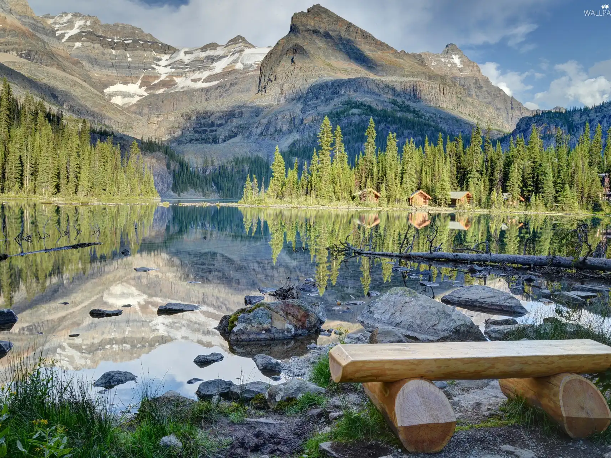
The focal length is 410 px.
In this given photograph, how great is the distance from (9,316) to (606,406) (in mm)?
11125

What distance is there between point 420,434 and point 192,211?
69.3 m

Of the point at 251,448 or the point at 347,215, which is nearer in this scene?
the point at 251,448

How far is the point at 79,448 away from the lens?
346 centimetres

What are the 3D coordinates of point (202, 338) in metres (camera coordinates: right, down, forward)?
(-2.30, 2.44, 9.09)

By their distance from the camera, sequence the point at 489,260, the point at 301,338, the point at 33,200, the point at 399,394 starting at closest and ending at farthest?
the point at 399,394
the point at 301,338
the point at 489,260
the point at 33,200

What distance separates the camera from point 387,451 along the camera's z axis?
395 centimetres

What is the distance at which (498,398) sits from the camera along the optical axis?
17.3ft

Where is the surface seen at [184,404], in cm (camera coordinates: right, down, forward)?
(-161, 233, 541)

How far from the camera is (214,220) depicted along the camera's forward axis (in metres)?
46.8

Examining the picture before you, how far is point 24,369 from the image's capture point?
621 centimetres

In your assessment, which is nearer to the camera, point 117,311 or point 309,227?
point 117,311

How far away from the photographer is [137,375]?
6.95m

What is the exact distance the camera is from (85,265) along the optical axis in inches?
645

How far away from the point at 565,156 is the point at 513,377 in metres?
88.2

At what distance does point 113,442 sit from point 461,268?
56.2 ft

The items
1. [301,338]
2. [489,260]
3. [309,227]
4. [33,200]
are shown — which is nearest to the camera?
[301,338]

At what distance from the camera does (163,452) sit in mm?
3857

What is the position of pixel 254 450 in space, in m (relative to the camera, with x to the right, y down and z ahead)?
(-0.53, 2.29, 4.23)

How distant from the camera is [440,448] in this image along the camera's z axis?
155 inches

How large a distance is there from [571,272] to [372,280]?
7.97 metres

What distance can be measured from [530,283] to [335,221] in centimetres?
2868

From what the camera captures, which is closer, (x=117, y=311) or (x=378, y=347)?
(x=378, y=347)
